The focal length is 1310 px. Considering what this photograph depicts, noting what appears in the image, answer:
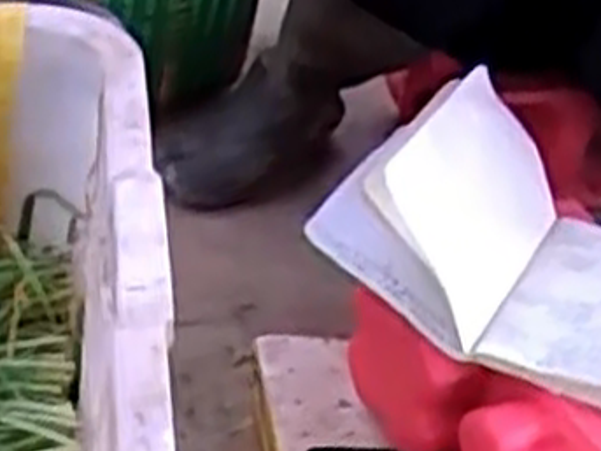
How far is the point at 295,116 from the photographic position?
1.301 metres

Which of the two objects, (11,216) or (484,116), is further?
(484,116)

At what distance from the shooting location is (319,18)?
1.175m

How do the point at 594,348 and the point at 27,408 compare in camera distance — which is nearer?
the point at 27,408

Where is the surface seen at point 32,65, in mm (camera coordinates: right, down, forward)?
(-162, -97, 785)

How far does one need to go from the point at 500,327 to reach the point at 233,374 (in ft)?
0.997

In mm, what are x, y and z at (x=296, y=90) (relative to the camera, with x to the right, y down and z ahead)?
(-4, -130, 1273)

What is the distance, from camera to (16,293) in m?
0.820

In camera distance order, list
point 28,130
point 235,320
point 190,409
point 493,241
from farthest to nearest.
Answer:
point 235,320 > point 190,409 > point 493,241 > point 28,130

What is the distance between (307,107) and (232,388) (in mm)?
336

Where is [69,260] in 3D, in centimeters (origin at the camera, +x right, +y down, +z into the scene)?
(-15.2, 2.3, 85.4)

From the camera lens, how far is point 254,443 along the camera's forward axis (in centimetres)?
101.5

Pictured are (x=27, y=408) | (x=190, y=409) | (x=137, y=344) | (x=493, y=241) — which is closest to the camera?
(x=137, y=344)

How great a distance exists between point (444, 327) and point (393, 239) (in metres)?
0.068

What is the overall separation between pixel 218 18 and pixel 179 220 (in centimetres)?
26.4

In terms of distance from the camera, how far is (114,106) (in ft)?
2.445

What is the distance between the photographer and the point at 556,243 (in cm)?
97.3

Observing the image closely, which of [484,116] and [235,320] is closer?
[484,116]

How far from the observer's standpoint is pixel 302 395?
40.28 inches

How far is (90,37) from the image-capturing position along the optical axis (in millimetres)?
783

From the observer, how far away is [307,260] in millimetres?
1204

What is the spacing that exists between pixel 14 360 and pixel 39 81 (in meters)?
0.172

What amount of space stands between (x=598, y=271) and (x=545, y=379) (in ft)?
0.458
